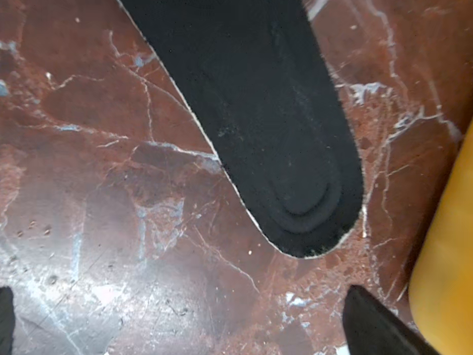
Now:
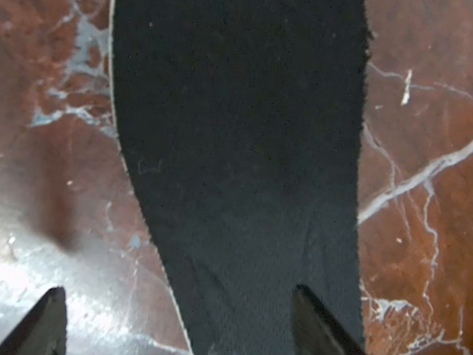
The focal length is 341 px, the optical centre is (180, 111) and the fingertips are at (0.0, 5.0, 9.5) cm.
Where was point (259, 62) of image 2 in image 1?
out of view
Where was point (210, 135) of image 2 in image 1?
out of view
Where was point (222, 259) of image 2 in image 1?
[207, 56]
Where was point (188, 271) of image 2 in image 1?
[183, 68]
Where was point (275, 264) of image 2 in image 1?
[251, 53]
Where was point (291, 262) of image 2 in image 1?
[263, 49]
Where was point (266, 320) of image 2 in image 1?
[260, 108]
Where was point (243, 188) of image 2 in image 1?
out of view
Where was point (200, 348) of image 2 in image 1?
[212, 136]
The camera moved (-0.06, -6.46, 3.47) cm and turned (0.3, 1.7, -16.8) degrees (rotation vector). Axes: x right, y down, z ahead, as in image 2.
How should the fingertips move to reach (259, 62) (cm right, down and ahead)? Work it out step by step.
Match in image 1: out of view, so can't triangulate
Depth ≈ 10.2 cm
Right of the camera = (x - centre x) · depth / focal length = (259 - 180) · 10.2 / 341 = 2.4 cm
Down from the camera = (y - centre y) · depth / focal length = (62 - 111) · 10.2 / 341 = -1.5 cm
From the fingertips = (right, down, depth) - fingertips = (2.4, -1.5, 10.2) - (0.0, 5.0, 9.5) = (2.4, -6.5, 0.7) cm
Between the fingers? no
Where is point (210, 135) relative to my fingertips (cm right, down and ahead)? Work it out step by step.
Match in image 1: out of view, so can't triangulate
Depth ≈ 10.2 cm
Right of the camera = (x - centre x) · depth / focal length = (210 - 180) · 10.2 / 341 = 0.9 cm
Down from the camera = (y - centre y) · depth / focal length = (135 - 111) · 10.2 / 341 = 0.7 cm
From the fingertips = (right, down, depth) - fingertips = (0.9, 0.7, 10.2) - (0.0, 5.0, 9.5) = (0.9, -4.3, 0.7) cm
Between the fingers? no
